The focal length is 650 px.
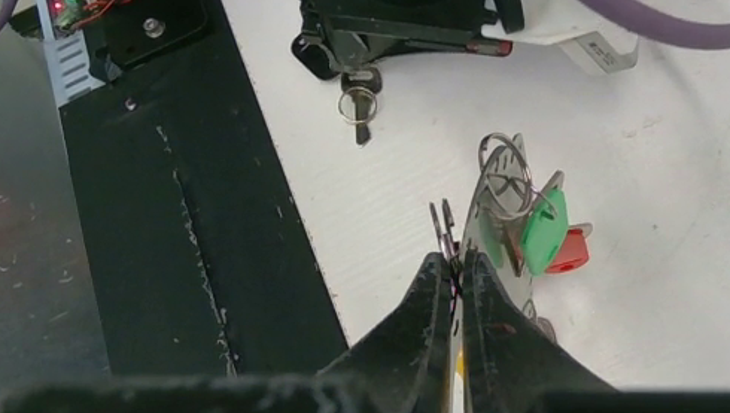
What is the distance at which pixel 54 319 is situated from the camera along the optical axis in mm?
408

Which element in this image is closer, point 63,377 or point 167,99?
point 63,377

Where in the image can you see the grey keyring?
[477, 215]

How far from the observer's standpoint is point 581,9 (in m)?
0.27

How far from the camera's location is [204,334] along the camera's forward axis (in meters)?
0.38

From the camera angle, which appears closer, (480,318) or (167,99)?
(480,318)

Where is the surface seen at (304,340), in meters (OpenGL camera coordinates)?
(-0.031, -0.073, -0.361)

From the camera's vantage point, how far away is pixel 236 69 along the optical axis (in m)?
0.44

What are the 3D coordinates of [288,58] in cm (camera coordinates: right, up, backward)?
(-4.8, 9.6, -42.7)

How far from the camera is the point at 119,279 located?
40.5 cm

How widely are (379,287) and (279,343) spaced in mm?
63

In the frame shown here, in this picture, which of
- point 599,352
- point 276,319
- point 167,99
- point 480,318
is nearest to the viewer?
point 480,318

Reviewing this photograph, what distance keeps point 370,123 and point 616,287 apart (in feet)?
0.57

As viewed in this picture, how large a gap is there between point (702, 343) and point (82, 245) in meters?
0.36

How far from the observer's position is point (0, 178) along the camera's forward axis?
1.502ft

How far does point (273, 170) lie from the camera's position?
40.5 cm

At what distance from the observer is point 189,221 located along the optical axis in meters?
0.41

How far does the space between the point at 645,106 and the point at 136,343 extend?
0.32m
